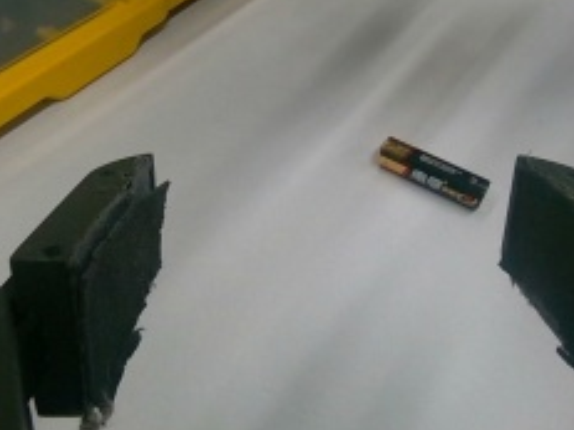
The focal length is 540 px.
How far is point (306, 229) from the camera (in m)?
0.233
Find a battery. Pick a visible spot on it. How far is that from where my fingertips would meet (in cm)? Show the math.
Where the fingertips would meet: at (332, 192), depth ≈ 11.4 cm
Battery: at (431, 172), depth ≈ 23.9 cm
Ahead = object depth - fingertip depth = 23.9 - 11.4 = 12.5 cm
Right of the fingertips ≈ 5.5 cm
Down from the fingertips ≈ 0.0 cm
Distance = √(ahead² + right² + down²) = √(12.5² + 5.5² + 0.0²) = 13.7 cm
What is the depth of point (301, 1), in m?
0.343
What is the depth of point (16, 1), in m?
0.246
